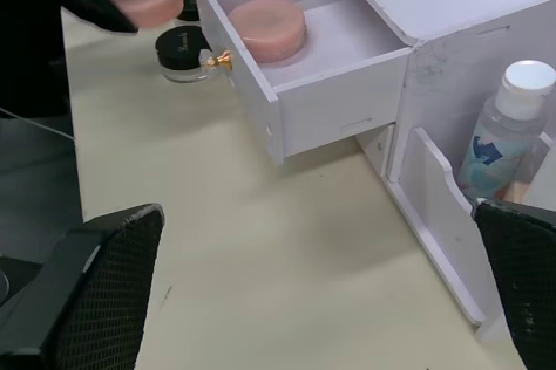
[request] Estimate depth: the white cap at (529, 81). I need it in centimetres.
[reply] Roughly 21.5 cm
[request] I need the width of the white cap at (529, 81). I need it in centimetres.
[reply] Roughly 2.1 cm
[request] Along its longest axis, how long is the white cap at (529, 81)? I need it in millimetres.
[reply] Roughly 29 mm
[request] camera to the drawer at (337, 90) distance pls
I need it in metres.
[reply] Roughly 0.236 m
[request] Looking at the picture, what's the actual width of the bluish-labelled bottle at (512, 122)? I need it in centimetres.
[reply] Roughly 3.0 cm
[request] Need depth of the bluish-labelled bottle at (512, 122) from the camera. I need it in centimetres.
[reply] Roughly 22.8 cm
